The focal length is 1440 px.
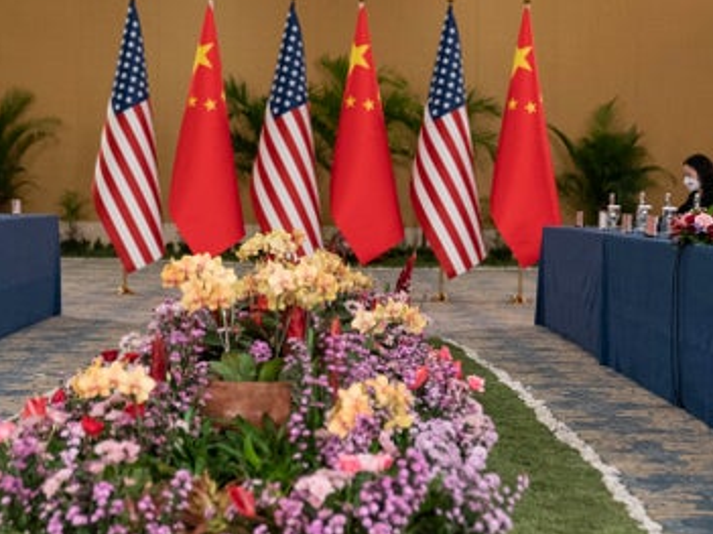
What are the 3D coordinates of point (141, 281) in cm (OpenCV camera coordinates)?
(-203, 13, 1356)

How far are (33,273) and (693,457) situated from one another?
5.81m

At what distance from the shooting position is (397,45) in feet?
51.4

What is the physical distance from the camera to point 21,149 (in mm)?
15426

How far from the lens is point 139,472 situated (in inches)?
140

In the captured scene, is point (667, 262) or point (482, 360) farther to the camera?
point (482, 360)

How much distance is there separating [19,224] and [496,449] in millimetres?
5304

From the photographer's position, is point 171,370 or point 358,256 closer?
point 171,370

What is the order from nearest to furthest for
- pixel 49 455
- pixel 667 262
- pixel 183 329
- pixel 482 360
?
pixel 49 455, pixel 183 329, pixel 667 262, pixel 482 360

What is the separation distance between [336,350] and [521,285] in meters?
8.16

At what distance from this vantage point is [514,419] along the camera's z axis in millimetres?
6030

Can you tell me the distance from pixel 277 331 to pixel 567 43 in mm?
11866

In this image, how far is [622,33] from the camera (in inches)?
617

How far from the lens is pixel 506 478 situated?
4.72 m

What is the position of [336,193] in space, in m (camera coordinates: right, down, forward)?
(-0.16, -0.57, 11.30)

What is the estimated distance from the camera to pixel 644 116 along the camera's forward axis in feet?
51.5

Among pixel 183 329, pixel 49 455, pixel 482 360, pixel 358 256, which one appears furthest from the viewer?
pixel 358 256

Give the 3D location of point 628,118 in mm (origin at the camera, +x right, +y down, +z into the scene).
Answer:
(2938, -1604, 15674)

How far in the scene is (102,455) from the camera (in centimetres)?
355

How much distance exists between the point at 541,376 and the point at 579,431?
1.72 m

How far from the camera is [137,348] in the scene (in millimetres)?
4476

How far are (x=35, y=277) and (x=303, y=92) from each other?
2.55 m

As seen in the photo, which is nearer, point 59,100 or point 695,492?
point 695,492
